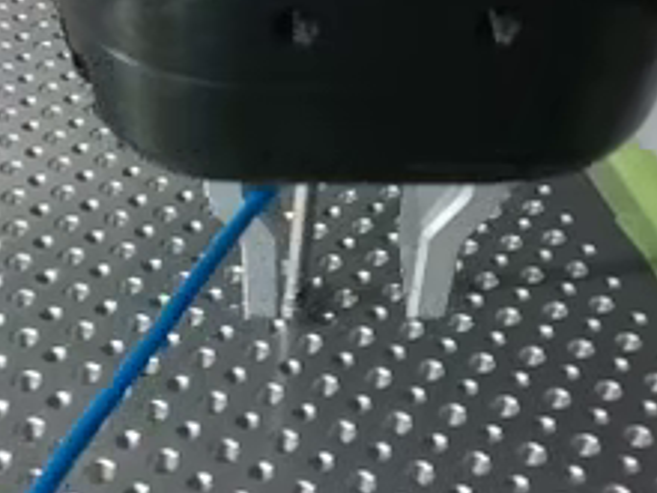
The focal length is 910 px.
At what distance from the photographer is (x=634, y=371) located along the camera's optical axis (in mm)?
340

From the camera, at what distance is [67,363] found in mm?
311

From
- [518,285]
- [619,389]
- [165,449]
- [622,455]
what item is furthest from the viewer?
[518,285]

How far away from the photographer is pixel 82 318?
32.6 cm

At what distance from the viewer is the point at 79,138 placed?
1.333ft

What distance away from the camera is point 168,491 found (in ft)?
0.914

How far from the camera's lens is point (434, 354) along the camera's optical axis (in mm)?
334

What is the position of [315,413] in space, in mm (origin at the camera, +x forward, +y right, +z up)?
(308, -5, -57)

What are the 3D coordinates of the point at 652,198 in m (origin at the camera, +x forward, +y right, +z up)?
(0.422, 0.147, 0.022)

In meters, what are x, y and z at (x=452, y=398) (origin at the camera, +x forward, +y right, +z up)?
(0.320, 0.043, -0.053)

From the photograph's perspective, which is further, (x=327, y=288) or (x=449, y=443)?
(x=327, y=288)

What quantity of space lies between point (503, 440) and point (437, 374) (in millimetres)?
35

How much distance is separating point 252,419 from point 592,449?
4.56 inches

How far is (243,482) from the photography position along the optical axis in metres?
0.284

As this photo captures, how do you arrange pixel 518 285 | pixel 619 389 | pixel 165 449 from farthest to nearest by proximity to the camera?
pixel 518 285 → pixel 619 389 → pixel 165 449

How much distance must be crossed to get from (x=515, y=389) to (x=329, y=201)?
0.384 ft

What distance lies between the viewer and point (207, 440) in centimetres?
29.4

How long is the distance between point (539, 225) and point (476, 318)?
6.9cm

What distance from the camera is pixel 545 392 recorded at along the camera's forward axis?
327 millimetres

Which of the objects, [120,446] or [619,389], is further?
[619,389]

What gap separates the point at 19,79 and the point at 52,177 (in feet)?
0.269

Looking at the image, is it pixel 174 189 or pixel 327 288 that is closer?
pixel 327 288

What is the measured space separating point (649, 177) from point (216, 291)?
217 millimetres
